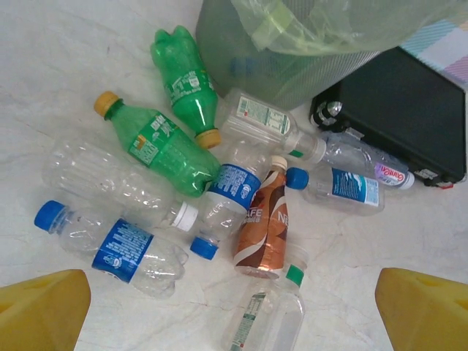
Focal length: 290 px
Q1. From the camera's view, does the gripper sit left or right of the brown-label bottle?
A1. left

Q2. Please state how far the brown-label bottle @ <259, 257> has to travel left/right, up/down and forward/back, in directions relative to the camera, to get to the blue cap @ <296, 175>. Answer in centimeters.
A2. right by 5.9 / up by 9.3 / forward by 7.1

